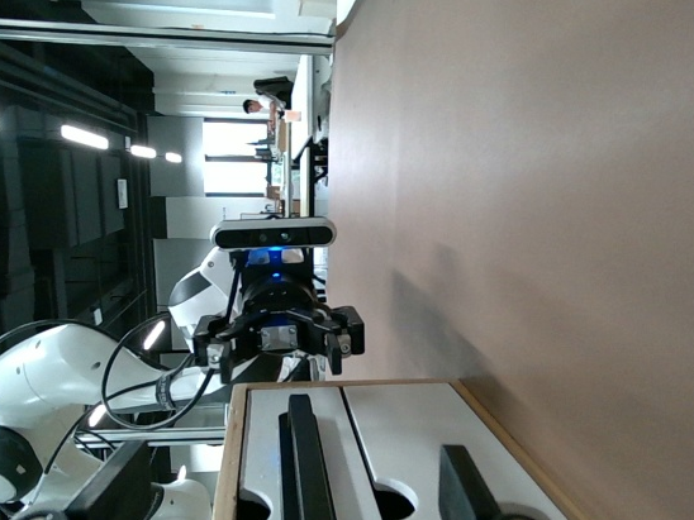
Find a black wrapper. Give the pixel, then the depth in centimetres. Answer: No black wrapper in view, so I can't say.
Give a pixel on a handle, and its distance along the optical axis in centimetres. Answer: 307,489, 22 cm
